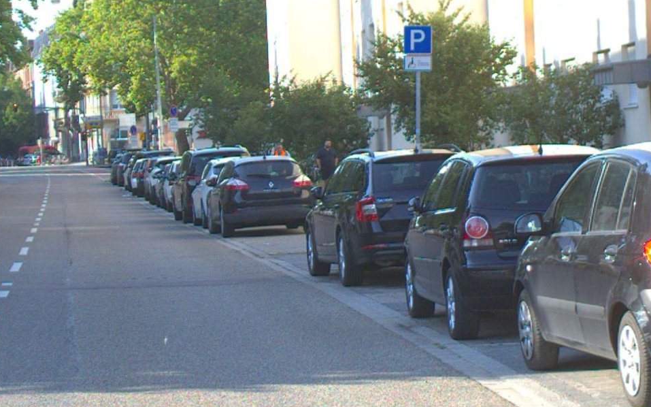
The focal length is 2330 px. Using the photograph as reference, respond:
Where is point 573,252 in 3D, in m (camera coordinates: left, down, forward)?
(-1.56, 0.31, 14.73)

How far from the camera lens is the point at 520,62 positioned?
6085 centimetres

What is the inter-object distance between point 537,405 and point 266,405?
5.62 ft

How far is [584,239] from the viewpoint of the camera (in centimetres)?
1496

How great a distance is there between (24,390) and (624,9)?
39.2 metres

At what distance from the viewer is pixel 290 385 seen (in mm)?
16179

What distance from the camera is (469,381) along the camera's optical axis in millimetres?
16107

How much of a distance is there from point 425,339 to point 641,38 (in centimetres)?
3295

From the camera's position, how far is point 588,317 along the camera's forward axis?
14440mm

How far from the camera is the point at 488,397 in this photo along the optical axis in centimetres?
1502

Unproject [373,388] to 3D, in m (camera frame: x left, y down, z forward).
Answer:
(-0.33, 1.24, 15.72)

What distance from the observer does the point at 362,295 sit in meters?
25.8

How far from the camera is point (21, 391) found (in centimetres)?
1589

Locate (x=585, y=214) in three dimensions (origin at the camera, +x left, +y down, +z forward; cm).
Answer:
(-165, 7, 1491)

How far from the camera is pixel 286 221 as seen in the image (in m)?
42.6
